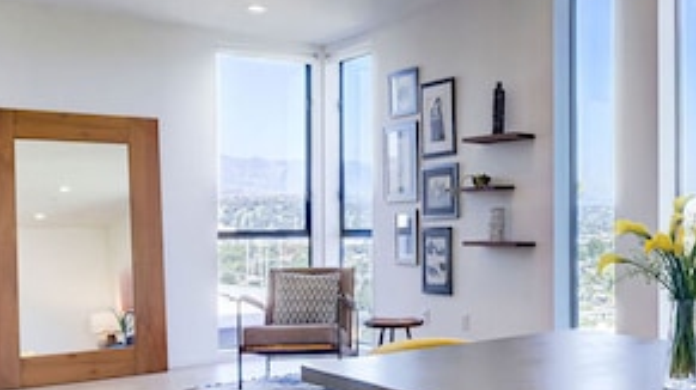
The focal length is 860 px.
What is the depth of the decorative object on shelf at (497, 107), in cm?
599.2
